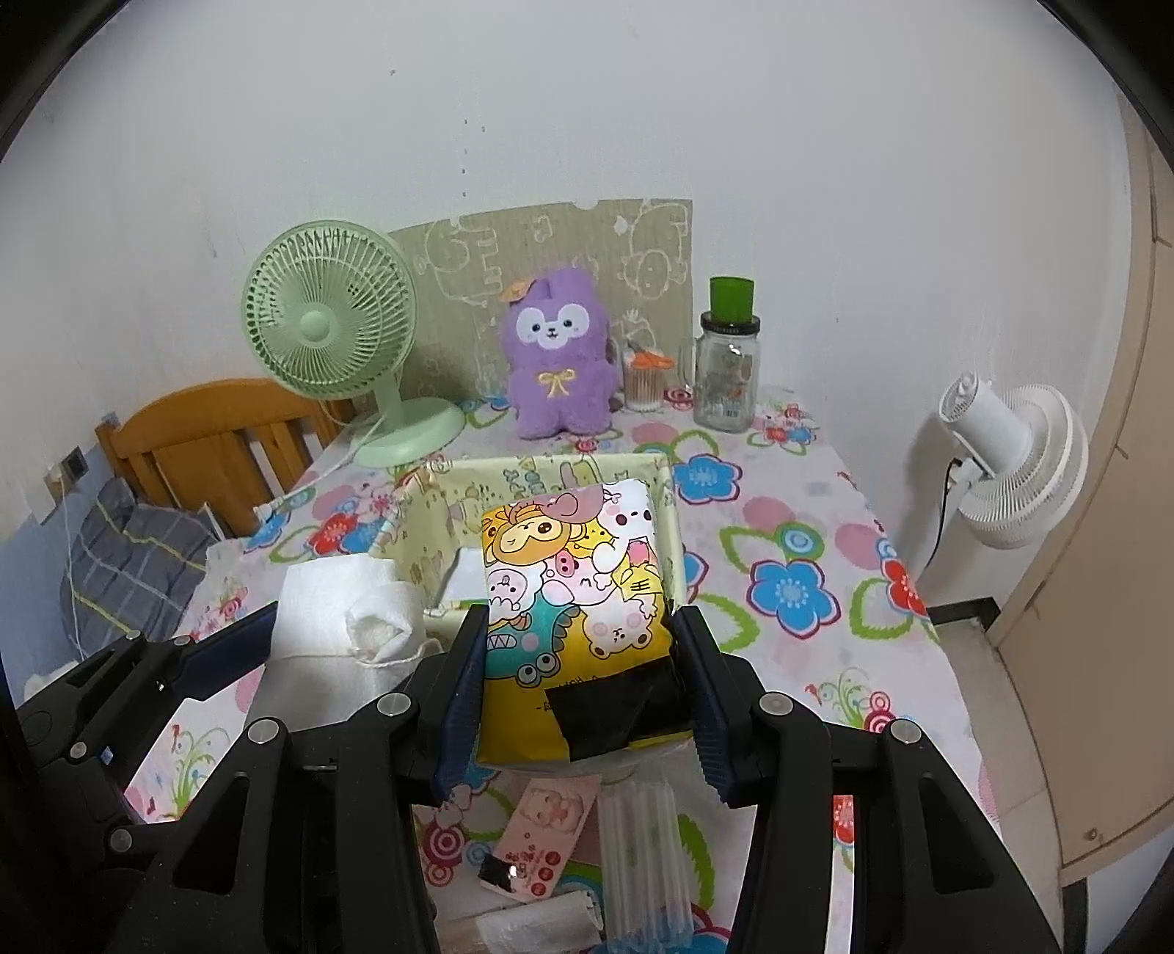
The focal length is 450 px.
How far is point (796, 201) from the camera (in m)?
0.467
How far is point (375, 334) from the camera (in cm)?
42.0
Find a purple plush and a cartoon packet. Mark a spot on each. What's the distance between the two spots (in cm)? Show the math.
Purple plush: at (560, 385), depth ≈ 52.7 cm
Cartoon packet: at (580, 680), depth ≈ 9.7 cm
Gap across the image ≈ 18.2 cm
Depth gap = 52.7 - 9.7 = 43.0 cm
Total distance = √(gap across the image² + depth gap²) = √(18.2² + 43.0²) = 46.7 cm
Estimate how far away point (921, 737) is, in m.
0.058
